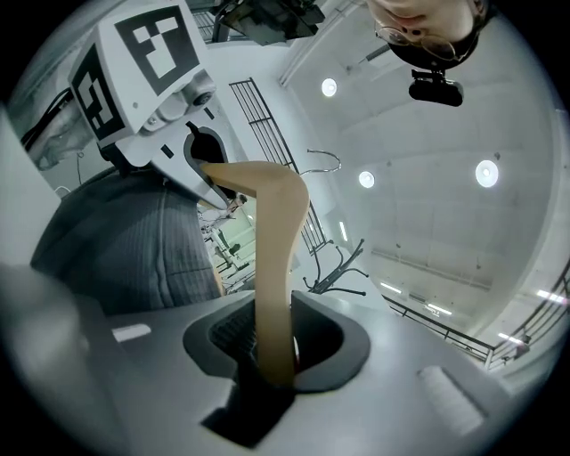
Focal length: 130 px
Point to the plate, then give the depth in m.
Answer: Not visible
